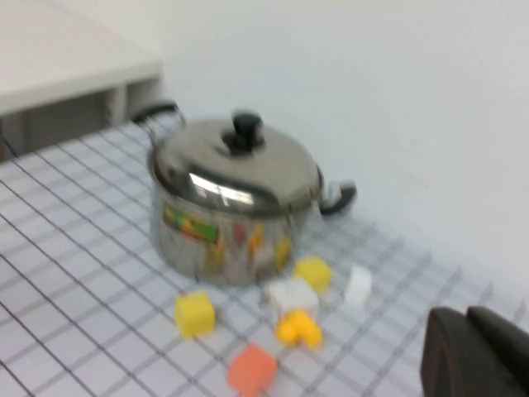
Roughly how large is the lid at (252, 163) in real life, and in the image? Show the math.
True size ≈ 20.0 cm
Edges: (154, 163), (314, 163)
Size in the image = 314 − 154 = 160 px
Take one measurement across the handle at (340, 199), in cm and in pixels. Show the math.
True size ≈ 5.6 cm
Edges: (322, 215), (356, 187)
Size in the image = √((356 − 322)² + (215 − 187)²) = 44 px
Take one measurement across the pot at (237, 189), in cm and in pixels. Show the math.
True size ≈ 22.0 cm
Edges: (167, 261), (267, 126)
Size in the image = √((267 − 167)² + (261 − 126)²) = 168 px
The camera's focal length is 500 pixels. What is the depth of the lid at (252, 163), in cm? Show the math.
Depth = focal length × true size ÷ size in the image = 500 × 20.0 ÷ 160 = 62.5 cm
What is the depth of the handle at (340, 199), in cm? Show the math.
Depth = focal length × true size ÷ size in the image = 500 × 5.6 ÷ 44 = 63.6 cm
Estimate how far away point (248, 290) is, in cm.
64.1
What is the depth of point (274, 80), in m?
0.867
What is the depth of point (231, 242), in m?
0.590
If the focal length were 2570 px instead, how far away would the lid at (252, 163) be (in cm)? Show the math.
Depth = focal length × true size ÷ size in the image = 2570 × 20.0 ÷ 160 = 321.2 cm
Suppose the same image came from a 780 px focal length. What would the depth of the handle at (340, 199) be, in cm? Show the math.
Depth = focal length × true size ÷ size in the image = 780 × 5.6 ÷ 44 = 99.3 cm
